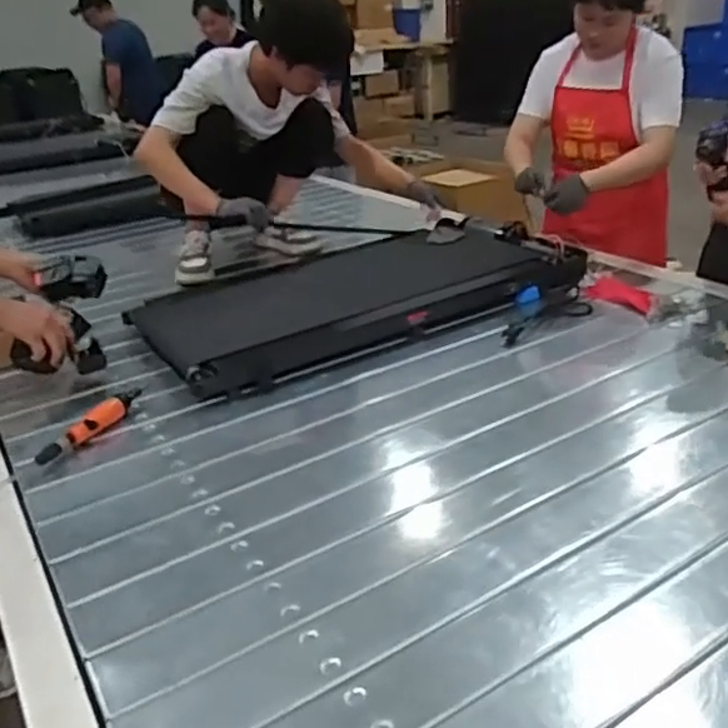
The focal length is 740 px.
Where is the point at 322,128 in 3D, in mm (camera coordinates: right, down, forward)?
(-132, -745, 2325)

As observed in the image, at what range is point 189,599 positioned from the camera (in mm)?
942

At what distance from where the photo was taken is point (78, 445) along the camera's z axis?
129.7cm

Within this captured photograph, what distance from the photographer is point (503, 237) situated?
2.091 metres

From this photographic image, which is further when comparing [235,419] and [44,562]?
[235,419]

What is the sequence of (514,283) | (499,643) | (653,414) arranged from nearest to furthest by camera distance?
(499,643)
(653,414)
(514,283)

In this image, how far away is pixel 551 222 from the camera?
7.585 feet

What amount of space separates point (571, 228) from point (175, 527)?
5.206 ft

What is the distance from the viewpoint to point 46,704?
799mm

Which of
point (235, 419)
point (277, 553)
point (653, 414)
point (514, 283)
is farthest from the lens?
point (514, 283)

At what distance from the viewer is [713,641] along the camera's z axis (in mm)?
825

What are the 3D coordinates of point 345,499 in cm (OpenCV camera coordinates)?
(-2.8, 21.0, 113.8)

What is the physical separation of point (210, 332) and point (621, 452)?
1.090m

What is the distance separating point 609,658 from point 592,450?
45.0 cm

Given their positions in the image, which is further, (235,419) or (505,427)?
(235,419)

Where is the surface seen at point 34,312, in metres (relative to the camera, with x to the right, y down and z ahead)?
(-0.641, -0.101, 1.432)

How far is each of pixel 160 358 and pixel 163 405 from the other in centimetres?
31.8

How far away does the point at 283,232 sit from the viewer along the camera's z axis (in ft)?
7.868

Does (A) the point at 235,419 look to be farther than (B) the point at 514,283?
No

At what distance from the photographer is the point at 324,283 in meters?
2.085

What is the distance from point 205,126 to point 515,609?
1632mm

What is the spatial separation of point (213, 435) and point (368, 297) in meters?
0.853

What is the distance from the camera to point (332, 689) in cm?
79.1
